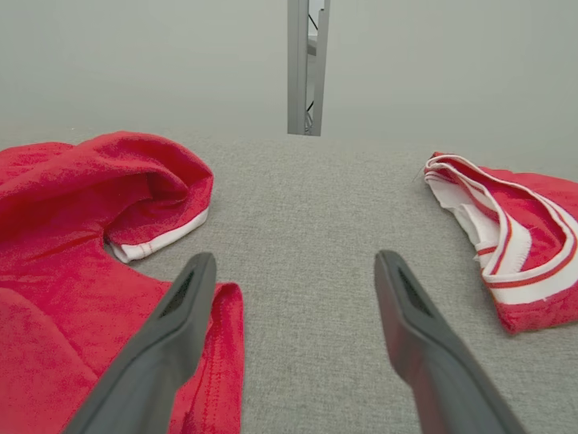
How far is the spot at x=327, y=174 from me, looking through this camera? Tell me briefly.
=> Maybe 368 mm.
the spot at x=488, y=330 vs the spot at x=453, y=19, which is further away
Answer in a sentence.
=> The spot at x=453, y=19 sits farther back.
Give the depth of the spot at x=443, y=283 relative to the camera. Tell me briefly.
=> About 249 mm from the camera.
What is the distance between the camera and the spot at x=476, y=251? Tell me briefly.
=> 247 mm, roughly.
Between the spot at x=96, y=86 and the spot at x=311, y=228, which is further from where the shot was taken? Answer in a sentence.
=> I think the spot at x=96, y=86.
